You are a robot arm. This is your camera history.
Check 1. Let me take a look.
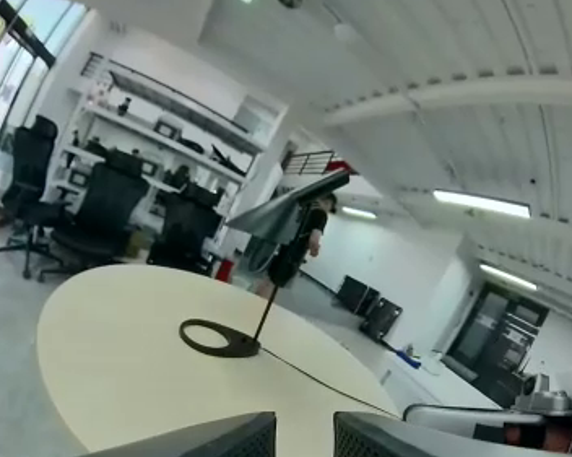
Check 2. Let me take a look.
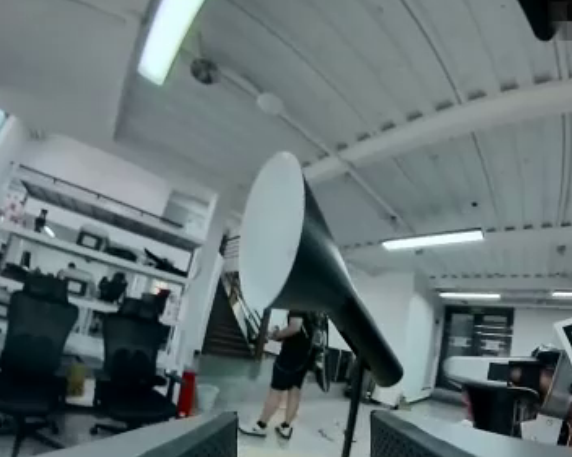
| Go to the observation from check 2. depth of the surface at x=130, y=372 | 1.4 meters |
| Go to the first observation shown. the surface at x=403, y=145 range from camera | 3.1 meters |
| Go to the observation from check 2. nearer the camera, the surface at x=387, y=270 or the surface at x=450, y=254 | the surface at x=450, y=254 |
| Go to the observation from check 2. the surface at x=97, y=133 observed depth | 2.3 meters |
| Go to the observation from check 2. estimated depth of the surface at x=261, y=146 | 2.5 meters |
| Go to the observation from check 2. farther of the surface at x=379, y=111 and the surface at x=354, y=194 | the surface at x=354, y=194 |
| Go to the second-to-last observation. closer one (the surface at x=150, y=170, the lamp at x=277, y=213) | the lamp at x=277, y=213 |
